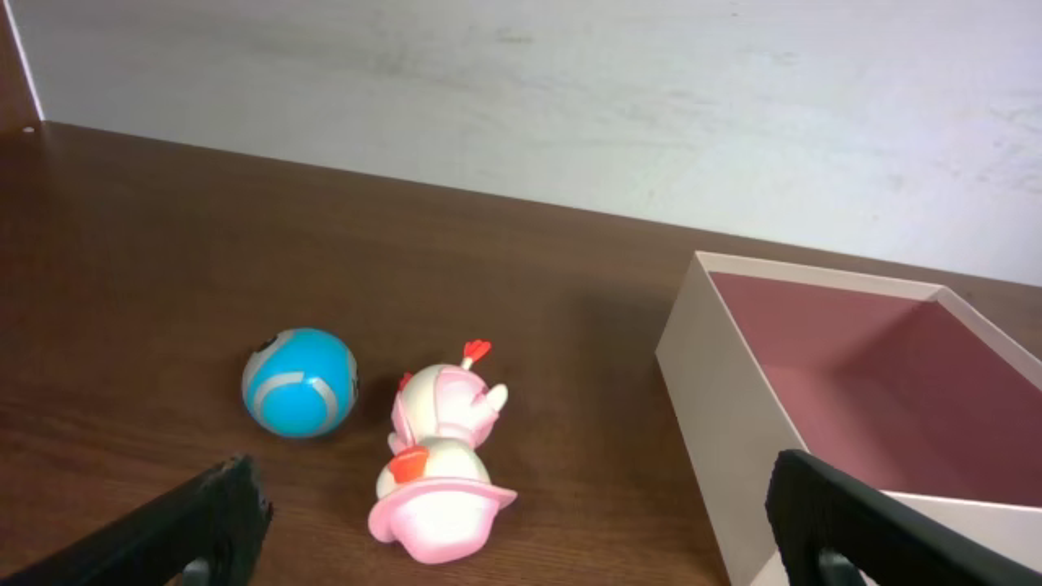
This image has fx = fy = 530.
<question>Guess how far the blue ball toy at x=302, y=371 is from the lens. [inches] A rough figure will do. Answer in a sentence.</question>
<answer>The blue ball toy at x=302, y=371 sits 10in from the camera.</answer>
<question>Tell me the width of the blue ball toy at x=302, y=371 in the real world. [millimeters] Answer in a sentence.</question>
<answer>Edge to edge, the blue ball toy at x=302, y=371 spans 55mm.</answer>
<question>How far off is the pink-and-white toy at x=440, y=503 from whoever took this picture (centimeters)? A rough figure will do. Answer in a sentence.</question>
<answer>The distance between the lens and the pink-and-white toy at x=440, y=503 is 23cm.</answer>
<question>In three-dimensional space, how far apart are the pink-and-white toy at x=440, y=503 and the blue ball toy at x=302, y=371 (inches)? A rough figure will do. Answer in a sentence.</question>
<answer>The distance of the pink-and-white toy at x=440, y=503 from the blue ball toy at x=302, y=371 is about 4in.</answer>
